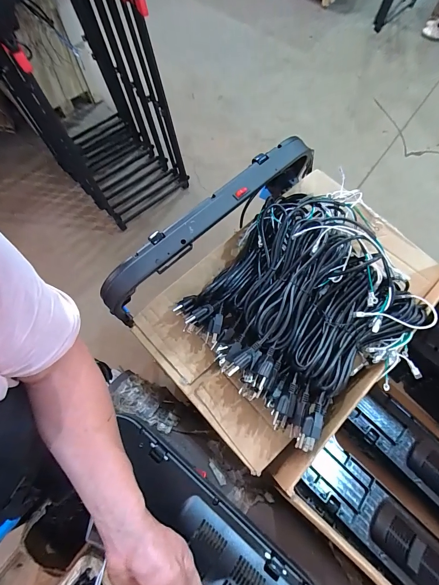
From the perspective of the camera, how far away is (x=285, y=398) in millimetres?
454

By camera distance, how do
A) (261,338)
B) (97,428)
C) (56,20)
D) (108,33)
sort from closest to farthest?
(97,428) < (261,338) < (108,33) < (56,20)

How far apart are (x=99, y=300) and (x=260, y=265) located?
1322 mm

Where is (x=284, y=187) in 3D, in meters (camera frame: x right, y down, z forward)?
(0.151, -0.246, 0.695)

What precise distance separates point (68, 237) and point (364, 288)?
169.6 cm

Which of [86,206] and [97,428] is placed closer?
[97,428]

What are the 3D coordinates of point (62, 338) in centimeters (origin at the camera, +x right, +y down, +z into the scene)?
(-19.0, 5.6, 36.0)

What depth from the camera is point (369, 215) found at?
2.054 feet

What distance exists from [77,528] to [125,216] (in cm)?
146.4

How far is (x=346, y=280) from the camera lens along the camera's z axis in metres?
0.527

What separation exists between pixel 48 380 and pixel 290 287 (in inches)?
15.10

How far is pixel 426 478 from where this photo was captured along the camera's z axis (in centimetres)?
61.9

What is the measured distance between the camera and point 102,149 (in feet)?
6.344

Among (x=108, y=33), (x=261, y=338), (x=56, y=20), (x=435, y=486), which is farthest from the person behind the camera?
(x=56, y=20)

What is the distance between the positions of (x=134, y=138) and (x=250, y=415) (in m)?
1.947

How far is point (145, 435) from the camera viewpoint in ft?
1.637

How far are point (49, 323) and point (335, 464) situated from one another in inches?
24.15

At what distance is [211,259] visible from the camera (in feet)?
2.006

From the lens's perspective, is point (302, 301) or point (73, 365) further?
point (302, 301)

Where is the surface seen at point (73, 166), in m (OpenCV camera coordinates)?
(-0.784, -0.679, 1.594)

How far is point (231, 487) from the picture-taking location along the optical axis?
0.509 m

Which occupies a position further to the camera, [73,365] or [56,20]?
[56,20]

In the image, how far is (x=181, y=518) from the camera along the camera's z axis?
0.452 m
